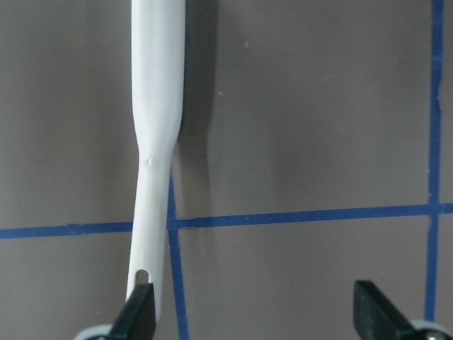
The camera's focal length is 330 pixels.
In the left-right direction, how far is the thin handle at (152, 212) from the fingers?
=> left 6.9cm
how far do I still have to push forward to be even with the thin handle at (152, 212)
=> 9.0cm
